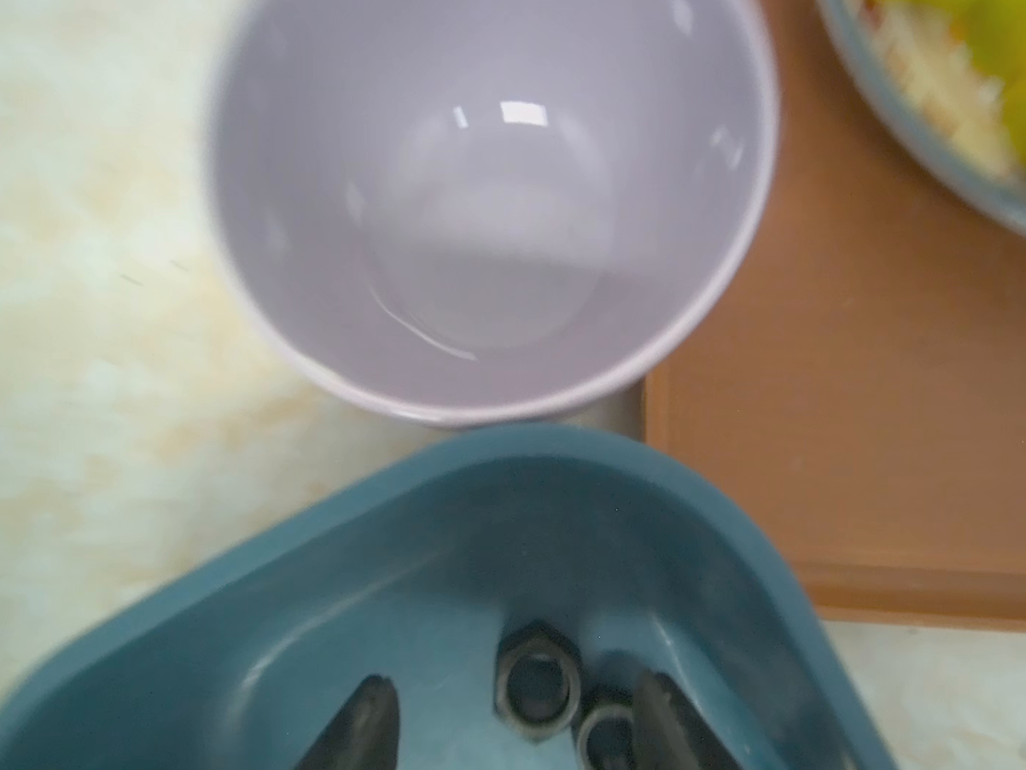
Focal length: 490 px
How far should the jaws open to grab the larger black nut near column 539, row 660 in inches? My estimate is 1 inch.
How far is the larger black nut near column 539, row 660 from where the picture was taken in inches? 5 inches from the camera.
